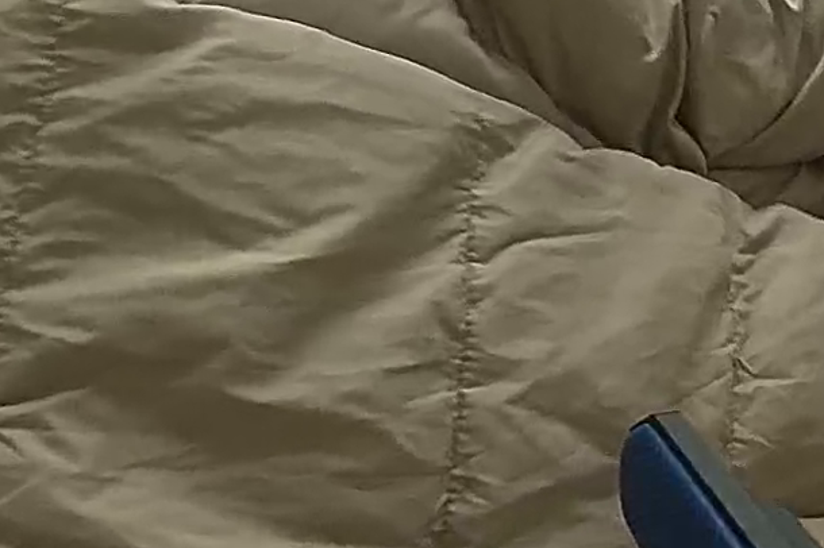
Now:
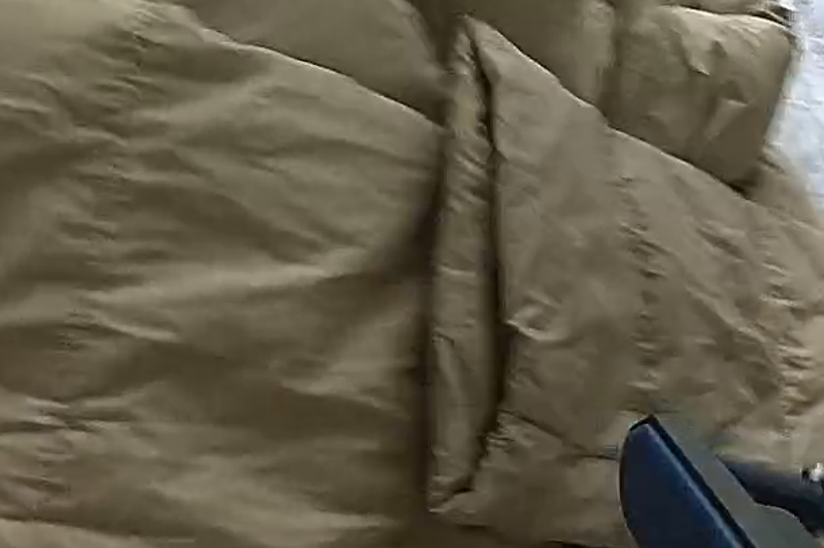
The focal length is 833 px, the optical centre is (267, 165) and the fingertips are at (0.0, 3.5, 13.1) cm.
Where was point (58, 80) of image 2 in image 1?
out of view
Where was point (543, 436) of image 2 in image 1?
[573, 445]
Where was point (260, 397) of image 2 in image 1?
[199, 404]
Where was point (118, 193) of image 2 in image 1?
[31, 181]
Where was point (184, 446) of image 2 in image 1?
[106, 458]
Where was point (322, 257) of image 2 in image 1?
[281, 240]
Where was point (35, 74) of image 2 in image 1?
out of view
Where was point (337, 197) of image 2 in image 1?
[301, 170]
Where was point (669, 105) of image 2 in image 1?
[754, 49]
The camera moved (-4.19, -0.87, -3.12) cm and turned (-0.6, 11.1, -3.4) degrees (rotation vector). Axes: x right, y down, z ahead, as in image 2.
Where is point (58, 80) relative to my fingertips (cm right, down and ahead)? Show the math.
In image 1: out of view, so can't triangulate
Depth ≈ 17.6 cm
Right of the camera = (x - centre x) · depth / focal length = (58 - 267) · 17.6 / 833 = -4.4 cm
Down from the camera = (y - centre y) · depth / focal length = (80 - 165) · 17.6 / 833 = -1.8 cm
From the fingertips = (right, down, depth) - fingertips = (-4.4, -1.8, 17.6) - (0.0, 3.5, 13.1) = (-4.4, -5.3, 4.5) cm
Is that point where the fingertips would close? no
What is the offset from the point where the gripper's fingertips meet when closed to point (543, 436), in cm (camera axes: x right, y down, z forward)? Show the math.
In image 1: (573, 445)
Lens distortion: significant, but it mostly cancels in the depth
Without the rotation = (573, 445) rotated by (0.6, -11.1, 3.4) degrees = (384, 434)
Shift in x = 384 - 543 = -159 px
Pixels from centre = 384 - 267 = 117 px
Depth = (focal length · move right - pixels from centre · move ahead) / shift = (833 · (-4.19) - 117 · (-3.12)) / (-159) = (-3490.27 - (-365.04)) / (-159) = -3125.23 / (-159) = 19.7 cm
Right of the camera ≈ 7.0 cm
Down from the camera ≈ 6.9 cm
From the fingertips = (right, down, depth) - fingertips = (7.0, 6.9, 19.7) - (0.0, 3.5, 13.1) = (7.0, 3.4, 6.6) cm
Is that point where the fingertips would close? no
